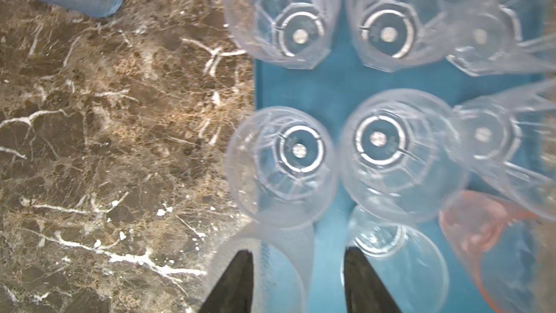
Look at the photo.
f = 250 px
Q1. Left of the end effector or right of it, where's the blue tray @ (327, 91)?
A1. right

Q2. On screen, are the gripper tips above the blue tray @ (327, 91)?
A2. no

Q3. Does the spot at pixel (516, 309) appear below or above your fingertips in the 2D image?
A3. below

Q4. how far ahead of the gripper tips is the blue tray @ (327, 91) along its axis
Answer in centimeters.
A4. 18.2 cm

